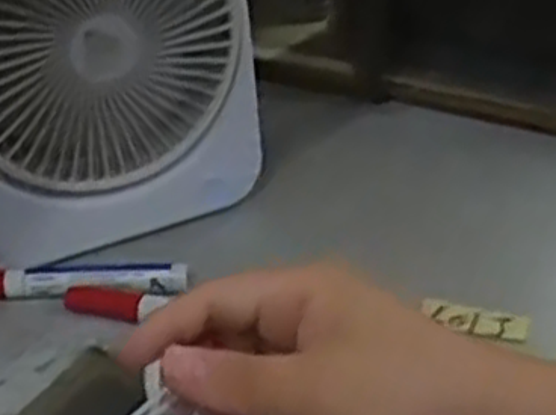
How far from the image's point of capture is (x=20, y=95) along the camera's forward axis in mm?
571

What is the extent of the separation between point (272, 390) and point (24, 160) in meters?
0.27

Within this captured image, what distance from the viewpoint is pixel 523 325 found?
21.20 inches

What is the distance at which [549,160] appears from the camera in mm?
703

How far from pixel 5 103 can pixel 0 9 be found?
0.07 metres

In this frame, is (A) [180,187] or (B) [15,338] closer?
(B) [15,338]

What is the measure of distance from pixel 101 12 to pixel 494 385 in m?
0.30

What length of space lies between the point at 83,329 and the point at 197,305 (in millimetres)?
172

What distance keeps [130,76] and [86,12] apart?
0.05 meters

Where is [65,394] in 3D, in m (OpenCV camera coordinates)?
(-0.103, 0.091, 0.509)

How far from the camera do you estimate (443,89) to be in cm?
83.4

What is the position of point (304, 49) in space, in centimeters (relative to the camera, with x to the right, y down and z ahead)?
(2.3, -13.5, 87.1)

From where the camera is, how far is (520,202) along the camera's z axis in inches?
27.03

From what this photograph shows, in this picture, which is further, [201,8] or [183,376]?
[201,8]

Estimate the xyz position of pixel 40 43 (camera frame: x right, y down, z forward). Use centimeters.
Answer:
(-12.5, -8.7, 54.2)

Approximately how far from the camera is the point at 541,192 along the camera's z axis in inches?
27.04

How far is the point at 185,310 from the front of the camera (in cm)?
38.7

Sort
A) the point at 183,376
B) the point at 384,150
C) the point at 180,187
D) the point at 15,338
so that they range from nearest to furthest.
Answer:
the point at 183,376 < the point at 15,338 < the point at 180,187 < the point at 384,150

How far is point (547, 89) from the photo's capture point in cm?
78.1

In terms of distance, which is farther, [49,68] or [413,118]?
[413,118]

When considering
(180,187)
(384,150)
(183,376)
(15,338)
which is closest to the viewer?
(183,376)

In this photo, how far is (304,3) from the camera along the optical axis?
95.7 centimetres

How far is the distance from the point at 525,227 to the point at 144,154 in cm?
26.0
